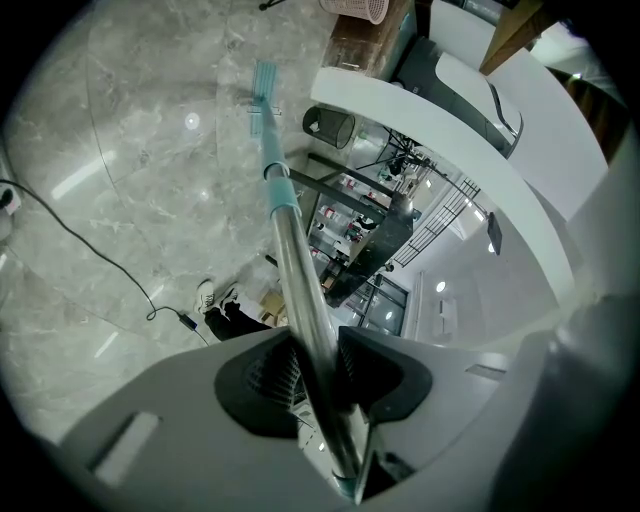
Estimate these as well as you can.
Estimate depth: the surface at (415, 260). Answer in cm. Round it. 688cm.
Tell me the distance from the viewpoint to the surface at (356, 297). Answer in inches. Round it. 253in.
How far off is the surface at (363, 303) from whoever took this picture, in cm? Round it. 633cm.
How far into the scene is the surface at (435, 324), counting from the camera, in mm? 4685mm.
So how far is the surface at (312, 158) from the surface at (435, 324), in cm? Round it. 676cm.
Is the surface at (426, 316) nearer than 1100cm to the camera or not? Yep.
